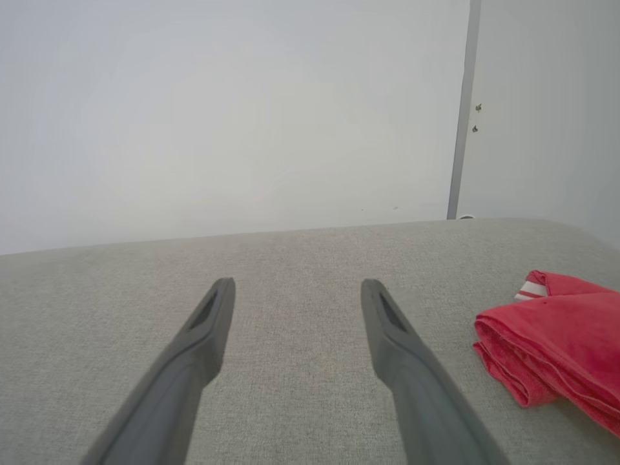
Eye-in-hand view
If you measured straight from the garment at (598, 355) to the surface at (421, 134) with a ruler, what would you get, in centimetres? ~46.4 centimetres
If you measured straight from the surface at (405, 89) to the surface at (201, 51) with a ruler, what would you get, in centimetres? ~35.6 centimetres
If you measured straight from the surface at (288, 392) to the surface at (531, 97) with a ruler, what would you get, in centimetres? ~61.4 centimetres
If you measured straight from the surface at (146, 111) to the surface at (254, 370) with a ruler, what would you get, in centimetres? ~54.1 centimetres
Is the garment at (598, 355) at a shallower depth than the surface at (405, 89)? Yep
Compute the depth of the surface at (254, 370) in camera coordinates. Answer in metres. ~0.250 metres
